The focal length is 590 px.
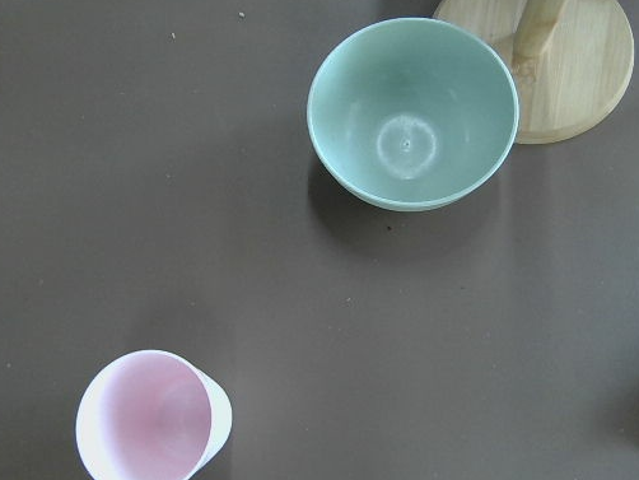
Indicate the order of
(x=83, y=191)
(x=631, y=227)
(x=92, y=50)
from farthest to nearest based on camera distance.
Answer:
(x=92, y=50) → (x=83, y=191) → (x=631, y=227)

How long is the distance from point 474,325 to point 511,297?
0.032 meters

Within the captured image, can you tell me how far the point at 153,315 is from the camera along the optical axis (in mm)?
415

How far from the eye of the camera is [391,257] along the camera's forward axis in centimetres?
41.0

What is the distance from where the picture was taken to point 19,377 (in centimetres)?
41.2

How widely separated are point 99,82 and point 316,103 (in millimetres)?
193

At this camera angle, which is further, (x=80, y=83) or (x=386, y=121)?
(x=80, y=83)

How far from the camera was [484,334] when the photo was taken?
0.390 m

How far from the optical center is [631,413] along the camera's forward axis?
367 mm

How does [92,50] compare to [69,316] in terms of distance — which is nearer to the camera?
[69,316]

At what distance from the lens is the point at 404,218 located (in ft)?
1.369

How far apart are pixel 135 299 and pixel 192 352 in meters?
0.057

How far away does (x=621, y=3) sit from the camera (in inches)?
17.62

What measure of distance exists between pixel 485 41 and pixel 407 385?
256 millimetres

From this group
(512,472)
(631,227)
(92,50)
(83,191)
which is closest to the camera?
(512,472)

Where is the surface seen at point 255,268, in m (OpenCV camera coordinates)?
(-0.046, 0.020, 0.418)

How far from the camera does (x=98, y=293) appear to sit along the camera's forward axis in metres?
0.424

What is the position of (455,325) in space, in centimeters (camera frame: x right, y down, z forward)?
(9.1, 5.7, 39.3)

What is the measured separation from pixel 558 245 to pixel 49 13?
44.1 cm

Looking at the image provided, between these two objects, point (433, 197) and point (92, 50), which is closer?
point (433, 197)

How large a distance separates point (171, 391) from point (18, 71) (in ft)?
0.953

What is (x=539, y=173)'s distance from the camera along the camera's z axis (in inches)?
16.41

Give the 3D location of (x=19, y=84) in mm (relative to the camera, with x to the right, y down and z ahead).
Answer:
(-240, -124, 478)
